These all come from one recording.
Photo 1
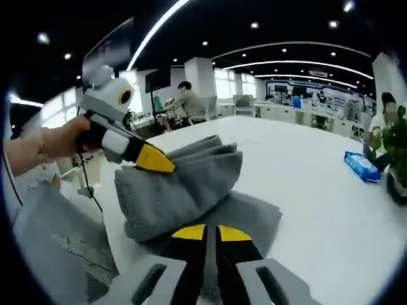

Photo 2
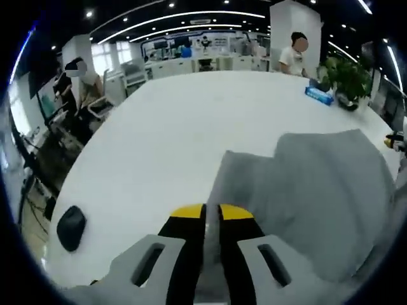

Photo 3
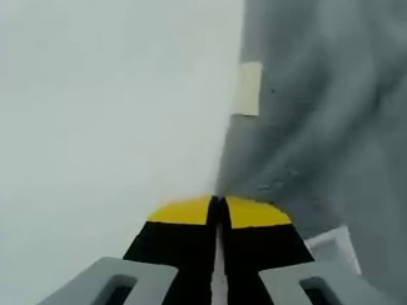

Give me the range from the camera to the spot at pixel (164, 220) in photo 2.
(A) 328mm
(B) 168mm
B
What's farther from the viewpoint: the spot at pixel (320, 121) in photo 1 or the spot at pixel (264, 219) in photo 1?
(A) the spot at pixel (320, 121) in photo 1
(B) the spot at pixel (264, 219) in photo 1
A
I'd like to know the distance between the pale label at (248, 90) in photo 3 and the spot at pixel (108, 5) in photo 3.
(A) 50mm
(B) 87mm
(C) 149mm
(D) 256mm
C
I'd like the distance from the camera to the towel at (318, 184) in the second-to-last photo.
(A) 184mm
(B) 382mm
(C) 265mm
A
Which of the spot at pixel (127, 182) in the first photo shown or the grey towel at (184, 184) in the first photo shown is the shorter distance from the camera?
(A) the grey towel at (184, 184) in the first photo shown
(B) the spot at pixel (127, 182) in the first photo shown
B
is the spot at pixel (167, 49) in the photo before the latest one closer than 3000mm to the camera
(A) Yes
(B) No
B
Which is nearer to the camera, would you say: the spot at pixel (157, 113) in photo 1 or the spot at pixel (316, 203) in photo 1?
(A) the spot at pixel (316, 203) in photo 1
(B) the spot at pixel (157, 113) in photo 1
A
